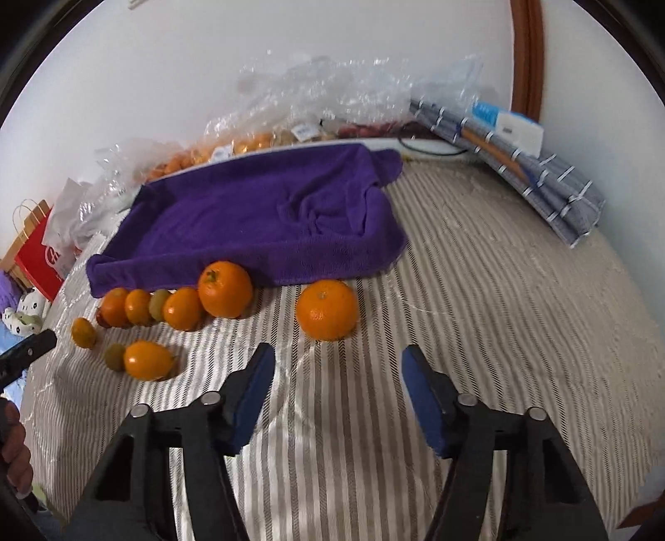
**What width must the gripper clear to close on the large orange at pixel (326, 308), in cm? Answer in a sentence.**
To grasp the large orange at pixel (326, 308), the gripper must open about 3.9 cm.

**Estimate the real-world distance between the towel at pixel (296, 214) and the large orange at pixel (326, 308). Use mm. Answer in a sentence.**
A straight line from the towel at pixel (296, 214) to the large orange at pixel (326, 308) would be 133 mm long.

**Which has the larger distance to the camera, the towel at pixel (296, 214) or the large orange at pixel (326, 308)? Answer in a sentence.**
In terms of distance to the camera, between the towel at pixel (296, 214) and the large orange at pixel (326, 308) the larger belongs to the towel.

